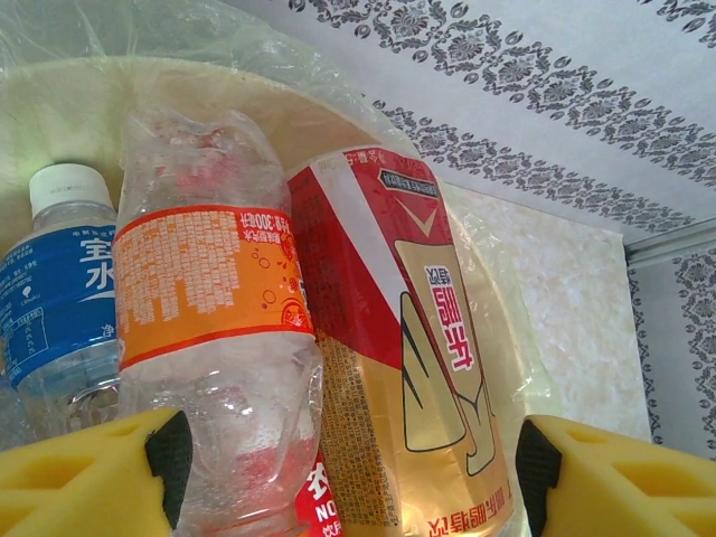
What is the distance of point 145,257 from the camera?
0.419 feet

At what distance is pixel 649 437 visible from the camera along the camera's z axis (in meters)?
0.677

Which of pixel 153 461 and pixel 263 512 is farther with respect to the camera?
pixel 263 512

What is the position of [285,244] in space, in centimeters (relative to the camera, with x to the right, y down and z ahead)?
(-2.1, -0.9, 14.5)

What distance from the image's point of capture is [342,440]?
14.8 centimetres

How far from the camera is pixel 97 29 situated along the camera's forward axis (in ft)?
0.495

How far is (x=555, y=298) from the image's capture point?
66.0 cm

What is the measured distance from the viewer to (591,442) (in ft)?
0.250

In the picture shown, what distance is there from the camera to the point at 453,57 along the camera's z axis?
15.87 inches

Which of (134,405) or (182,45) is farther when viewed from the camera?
(182,45)

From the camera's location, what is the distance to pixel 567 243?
704 millimetres

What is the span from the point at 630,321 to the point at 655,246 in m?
0.154

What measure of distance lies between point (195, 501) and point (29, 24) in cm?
15.6

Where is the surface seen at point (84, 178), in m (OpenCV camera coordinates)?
(-0.117, -0.041, 0.192)

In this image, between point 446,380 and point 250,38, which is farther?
point 250,38

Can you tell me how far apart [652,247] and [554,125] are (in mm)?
437

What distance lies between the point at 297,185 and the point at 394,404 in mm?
85
